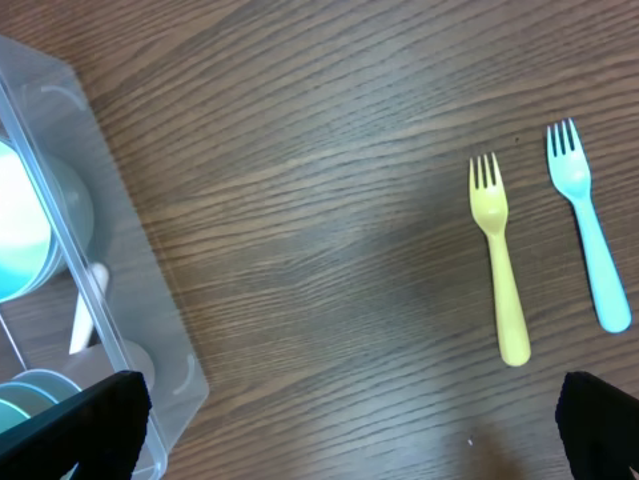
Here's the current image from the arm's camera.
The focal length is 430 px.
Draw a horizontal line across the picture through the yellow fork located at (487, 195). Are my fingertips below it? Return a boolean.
True.
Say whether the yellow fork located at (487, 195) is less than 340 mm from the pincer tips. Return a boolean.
True
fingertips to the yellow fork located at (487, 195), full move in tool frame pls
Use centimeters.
It's 10.0 cm right, 2.9 cm down and 22.2 cm forward in the gripper's frame.
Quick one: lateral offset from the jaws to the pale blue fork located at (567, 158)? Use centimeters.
I'd say 15.2 cm right.
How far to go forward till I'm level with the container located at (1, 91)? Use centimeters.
Approximately 18.3 cm.
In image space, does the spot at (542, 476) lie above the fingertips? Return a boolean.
False.
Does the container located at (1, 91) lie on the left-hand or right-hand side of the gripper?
left
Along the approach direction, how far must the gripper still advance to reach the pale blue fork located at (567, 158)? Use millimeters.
223 mm.
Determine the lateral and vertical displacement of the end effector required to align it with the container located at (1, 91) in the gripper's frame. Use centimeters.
Aligning the claw with the container located at (1, 91) in the gripper's own frame takes 19.8 cm left and 4.6 cm up.
